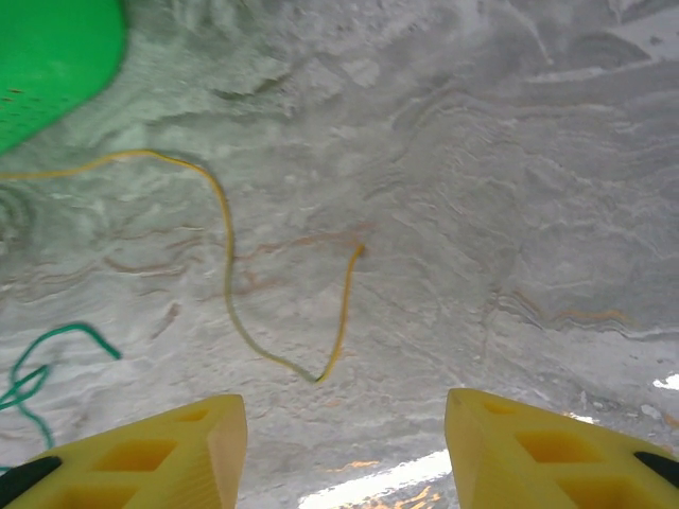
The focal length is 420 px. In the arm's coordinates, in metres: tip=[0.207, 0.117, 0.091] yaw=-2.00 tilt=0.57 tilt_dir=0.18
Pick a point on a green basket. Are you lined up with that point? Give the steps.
Green basket: pixel (62, 47)
Going straight down, the gripper lands at: (411, 344)
Offset right in the picture ≈ -0.131 m
Offset up in the picture ≈ 0.126 m
Picture right, in the arm's axes = (cos(yaw), sin(yaw)) = (cos(-2.00), sin(-2.00)) = (-0.416, -0.909)
Picture up, in the arm's axes = (-sin(yaw), cos(yaw)) = (0.909, -0.416)
Move = offset right × picture right + offset up × picture up = -0.131 × (-0.416, -0.909) + 0.126 × (0.909, -0.416) = (0.169, 0.067) m
New position = tip + move = (0.207, 0.117) + (0.169, 0.067) = (0.376, 0.184) m
Length of the move = √(0.169² + 0.067²) = 0.182 m
Lined up (within 0.02 m)? 0.182 ≥ 0.02, so no
